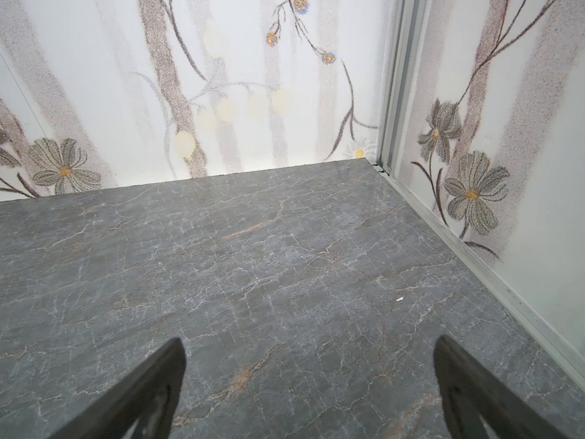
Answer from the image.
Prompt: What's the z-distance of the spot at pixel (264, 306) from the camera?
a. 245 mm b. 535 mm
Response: a. 245 mm

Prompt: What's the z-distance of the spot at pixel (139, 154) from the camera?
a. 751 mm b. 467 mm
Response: b. 467 mm

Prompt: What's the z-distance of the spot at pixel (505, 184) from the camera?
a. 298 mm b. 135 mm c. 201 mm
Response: a. 298 mm

